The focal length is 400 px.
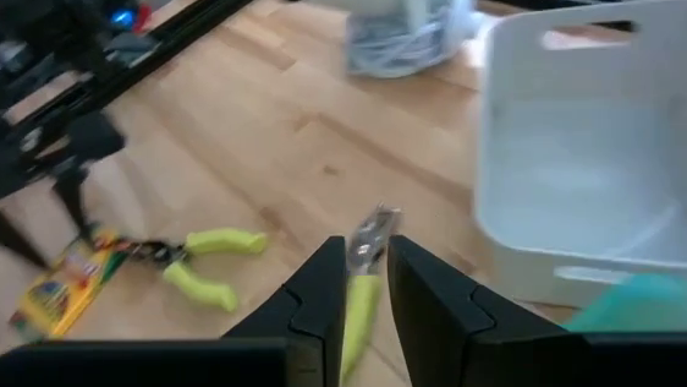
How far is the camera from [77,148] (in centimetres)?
32.3

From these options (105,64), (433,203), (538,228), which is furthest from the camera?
(105,64)

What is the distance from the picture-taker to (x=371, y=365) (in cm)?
25.7

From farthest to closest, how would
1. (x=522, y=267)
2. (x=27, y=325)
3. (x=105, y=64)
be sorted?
(x=105, y=64)
(x=27, y=325)
(x=522, y=267)

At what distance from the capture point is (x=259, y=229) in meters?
0.345

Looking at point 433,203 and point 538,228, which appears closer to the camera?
point 538,228

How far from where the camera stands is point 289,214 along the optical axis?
1.136ft

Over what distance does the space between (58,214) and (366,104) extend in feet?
1.177

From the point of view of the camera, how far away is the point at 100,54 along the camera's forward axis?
0.521 meters

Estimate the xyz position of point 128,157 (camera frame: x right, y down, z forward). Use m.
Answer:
(-0.252, -0.042, 0.460)

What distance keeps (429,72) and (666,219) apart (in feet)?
0.772

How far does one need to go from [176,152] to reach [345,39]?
23.9 cm

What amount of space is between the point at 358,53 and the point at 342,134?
99mm

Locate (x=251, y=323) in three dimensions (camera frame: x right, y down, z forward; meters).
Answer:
(-0.014, 0.020, 0.062)

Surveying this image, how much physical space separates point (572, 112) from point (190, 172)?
36.2 cm

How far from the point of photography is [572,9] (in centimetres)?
28.1

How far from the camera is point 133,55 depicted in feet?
1.833

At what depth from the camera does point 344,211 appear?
0.334 meters

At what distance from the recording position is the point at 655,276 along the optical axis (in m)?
0.179

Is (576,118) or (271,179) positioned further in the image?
(271,179)

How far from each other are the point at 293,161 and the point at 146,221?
0.159 m

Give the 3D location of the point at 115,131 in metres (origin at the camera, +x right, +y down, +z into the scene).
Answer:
(-0.197, -0.053, 0.337)
